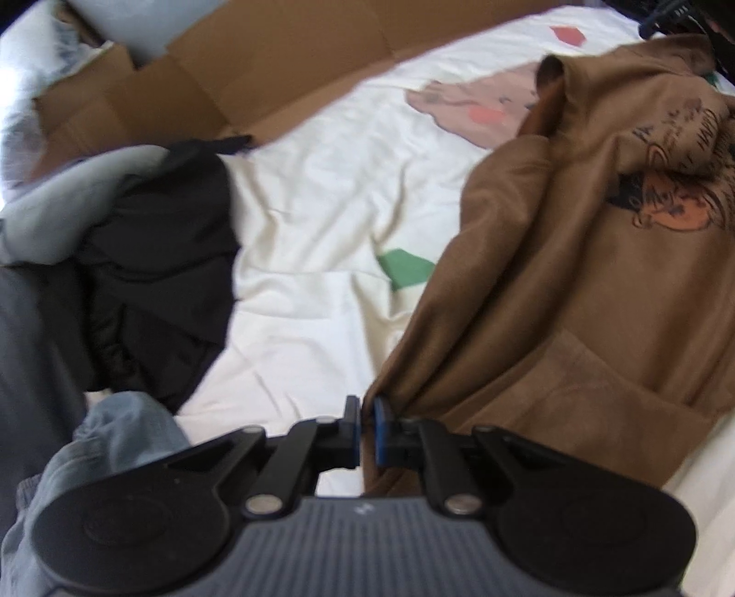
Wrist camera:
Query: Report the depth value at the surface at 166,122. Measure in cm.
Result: Roughly 40.0 cm from the viewpoint.
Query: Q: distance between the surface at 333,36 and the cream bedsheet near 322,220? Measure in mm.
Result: Close to 348 mm.
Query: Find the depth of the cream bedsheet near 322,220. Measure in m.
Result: It's roughly 0.262 m from the lens.
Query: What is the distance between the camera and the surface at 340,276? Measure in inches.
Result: Estimated at 8.8 in.
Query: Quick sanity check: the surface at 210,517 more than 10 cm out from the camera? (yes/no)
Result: No.
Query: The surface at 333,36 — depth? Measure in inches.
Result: Around 14.2 in.
